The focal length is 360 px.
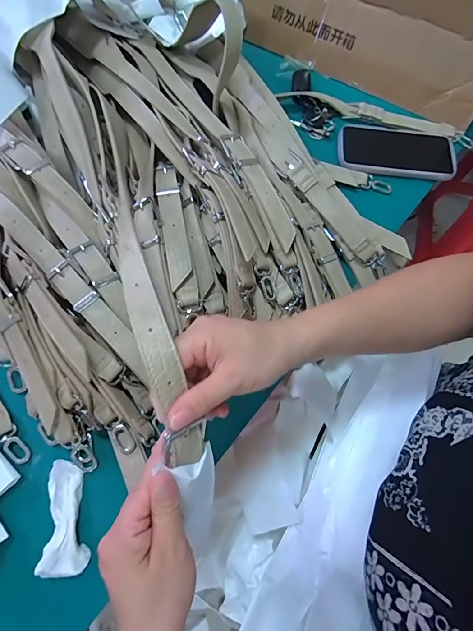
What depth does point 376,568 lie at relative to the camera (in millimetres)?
262

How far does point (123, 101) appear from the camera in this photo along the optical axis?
47.8 centimetres

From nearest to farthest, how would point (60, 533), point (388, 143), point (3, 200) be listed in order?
1. point (60, 533)
2. point (3, 200)
3. point (388, 143)

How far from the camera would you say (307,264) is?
0.42 meters

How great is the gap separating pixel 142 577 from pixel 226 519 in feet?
0.75

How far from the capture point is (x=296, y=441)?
0.46 meters

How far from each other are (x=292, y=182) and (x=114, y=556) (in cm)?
41.9

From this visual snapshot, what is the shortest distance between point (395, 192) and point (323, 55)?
281 millimetres

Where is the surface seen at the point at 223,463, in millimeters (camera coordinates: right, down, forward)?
(-15, 183, 450)

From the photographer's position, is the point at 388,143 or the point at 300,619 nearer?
the point at 300,619

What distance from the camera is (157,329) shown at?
258 millimetres

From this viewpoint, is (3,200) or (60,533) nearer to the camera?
(60,533)

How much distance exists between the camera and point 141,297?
26.8cm

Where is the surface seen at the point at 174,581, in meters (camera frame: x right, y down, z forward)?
(-0.039, 0.169, 0.234)

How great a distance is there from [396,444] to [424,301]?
6.83 inches

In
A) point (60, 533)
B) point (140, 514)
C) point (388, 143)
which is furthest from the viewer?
point (388, 143)

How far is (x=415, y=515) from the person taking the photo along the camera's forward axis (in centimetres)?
25.3

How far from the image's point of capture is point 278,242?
0.40 metres

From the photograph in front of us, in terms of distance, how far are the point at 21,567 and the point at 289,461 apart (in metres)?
0.29

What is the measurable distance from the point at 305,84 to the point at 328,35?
3.21 inches

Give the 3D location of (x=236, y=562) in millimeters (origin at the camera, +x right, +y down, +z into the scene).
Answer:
(2, 301, 444)

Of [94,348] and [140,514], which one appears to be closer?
[140,514]

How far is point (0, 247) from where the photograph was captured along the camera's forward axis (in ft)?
1.24
